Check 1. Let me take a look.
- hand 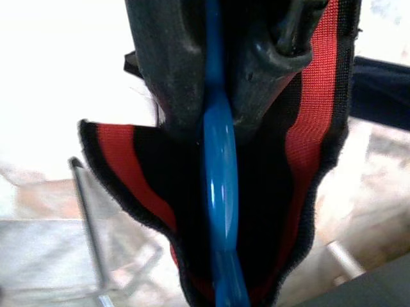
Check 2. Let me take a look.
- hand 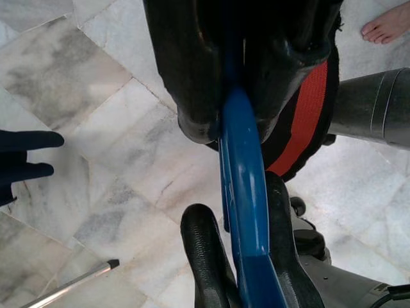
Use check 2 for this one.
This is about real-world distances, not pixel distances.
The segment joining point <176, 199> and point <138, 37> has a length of 0.526 metres.
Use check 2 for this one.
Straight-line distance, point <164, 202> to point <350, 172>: 0.593 metres.
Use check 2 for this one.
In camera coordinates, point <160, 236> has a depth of 0.835 metres.
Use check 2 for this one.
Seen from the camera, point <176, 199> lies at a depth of 0.824 metres.
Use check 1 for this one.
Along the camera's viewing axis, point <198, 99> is 0.065 metres out.
